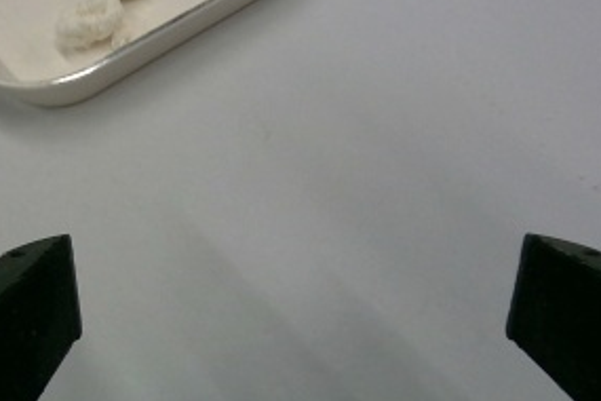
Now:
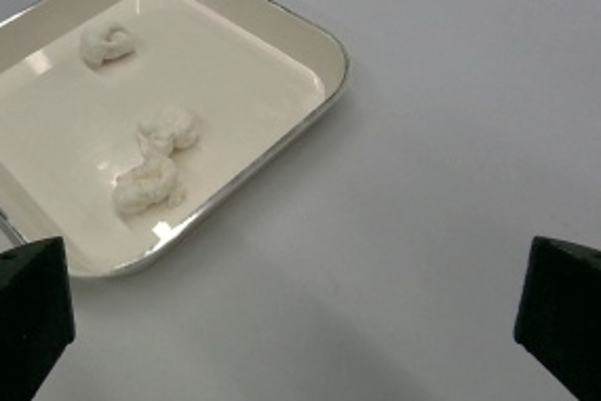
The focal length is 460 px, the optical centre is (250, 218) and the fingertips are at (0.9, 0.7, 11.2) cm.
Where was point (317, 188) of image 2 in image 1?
[261, 49]
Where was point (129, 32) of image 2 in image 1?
out of view
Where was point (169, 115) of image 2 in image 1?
out of view
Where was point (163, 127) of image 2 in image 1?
out of view
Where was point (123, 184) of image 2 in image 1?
[65, 16]
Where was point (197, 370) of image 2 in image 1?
[121, 193]
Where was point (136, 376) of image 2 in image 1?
[60, 193]
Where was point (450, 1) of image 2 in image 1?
out of view
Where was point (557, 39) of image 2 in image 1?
out of view
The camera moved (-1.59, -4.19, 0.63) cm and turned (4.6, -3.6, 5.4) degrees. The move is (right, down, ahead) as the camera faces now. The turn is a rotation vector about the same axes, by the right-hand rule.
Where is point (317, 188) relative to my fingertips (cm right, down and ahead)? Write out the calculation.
Match in image 1: (261, 49)
Lens distortion: small
Corrected for the turn = (261, 49) rotated by (-4.6, 3.6, -5.4) degrees = (275, 88)
Shift in y = 88 - 188 = -100 px
Pixels from centre = 88 - 218 = -130 px
Depth = (focal length × move down - pixels from centre × move ahead) / shift = (460 × (-4.19) - (-130) × 0.63) / (-100) = (-1927.4 - (-81.9)) / (-100) = -1845.5 / (-100) = 18.5 cm
Right of the camera = (x - centre x) × depth / focal length = (317 - 250) × 18.5 / 460 = 2.7 cm
Down from the camera = (y - centre y) × depth / focal length = (188 - 218) × 18.5 / 460 = -1.2 cm
From the fingertips = (right, down, depth) - fingertips = (2.7, -1.2, 18.5) - (0.9, 0.7, 11.2) = (1.8, -1.9, 7.3) cm
Between the fingers? no
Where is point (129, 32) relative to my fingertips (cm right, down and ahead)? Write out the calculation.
Match in image 1: out of view, so can't triangulate
Estimated depth ≈ 22.0 cm
Right of the camera = (x - centre x) × depth / focal length = (129 - 250) × 22.0 / 460 = -5.8 cm
Down from the camera = (y - centre y) × depth / focal length = (32 - 218) × 22.0 / 460 = -8.9 cm
From the fingertips = (right, down, depth) - fingertips = (-5.8, -8.9, 22.0) - (0.9, 0.7, 11.2) = (-6.7, -9.6, 10.8) cm
Between the fingers? no
